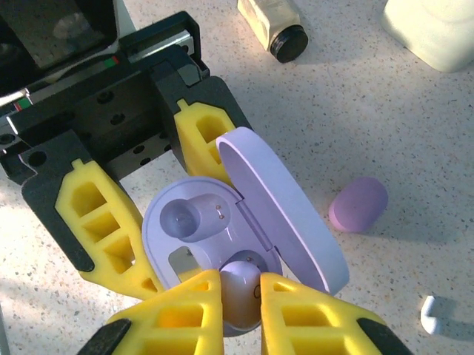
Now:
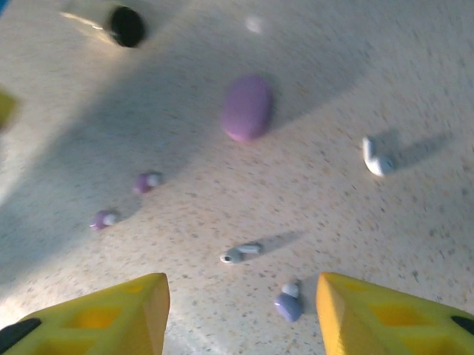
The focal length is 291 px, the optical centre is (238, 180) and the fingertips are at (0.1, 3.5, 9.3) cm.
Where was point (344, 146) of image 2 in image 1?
[410, 287]
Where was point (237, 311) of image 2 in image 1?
out of view
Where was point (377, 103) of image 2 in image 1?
[453, 270]
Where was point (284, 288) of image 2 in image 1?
out of view
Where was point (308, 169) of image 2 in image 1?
[373, 286]
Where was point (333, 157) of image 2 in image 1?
[397, 290]
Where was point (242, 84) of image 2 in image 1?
[364, 182]
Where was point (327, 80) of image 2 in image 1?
[426, 223]
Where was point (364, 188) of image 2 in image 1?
[408, 331]
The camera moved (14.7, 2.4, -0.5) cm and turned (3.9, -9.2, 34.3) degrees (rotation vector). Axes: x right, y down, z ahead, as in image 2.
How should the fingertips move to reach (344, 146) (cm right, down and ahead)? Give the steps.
Same point in image 1: (410, 287)
Lens distortion: small
Corrected for the turn = (410, 287) rotated by (-3.9, 9.2, -34.3) degrees = (525, 175)
Shift in x = 525 − 344 = 181 px
Pixels from centre = 525 − 238 = 287 px
Depth = (focal length × move right − pixels from centre × move ahead) / shift = (291 × 14.7 − 287 × (-0.5)) / 181 = (4277.7 − (-143.5)) / 181 = 4421.2 / 181 = 24.4 cm
Right of the camera = (x − centre x) × depth / focal length = (344 − 238) × 24.4 / 291 = 8.9 cm
Down from the camera = (y − centre y) × depth / focal length = (146 − 180) × 24.4 / 291 = -2.9 cm
Offset = (right, down, depth) − fingertips = (8.9, -2.9, 24.4) − (0.1, 3.5, 9.3) = (8.8, -6.4, 15.1) cm
Between the fingers? no
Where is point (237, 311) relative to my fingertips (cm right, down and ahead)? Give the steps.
Same point in image 1: out of view, so can't triangulate
Depth by eye ≈ 23.6 cm
Right of the camera = (x − centre x) × depth / focal length = (237 − 238) × 23.6 / 291 = -0.1 cm
Down from the camera = (y − centre y) × depth / focal length = (311 − 180) × 23.6 / 291 = 10.6 cm
Offset = (right, down, depth) − fingertips = (-0.1, 10.6, 23.6) − (0.1, 3.5, 9.3) = (-0.2, 7.1, 14.3) cm
Between the fingers? no
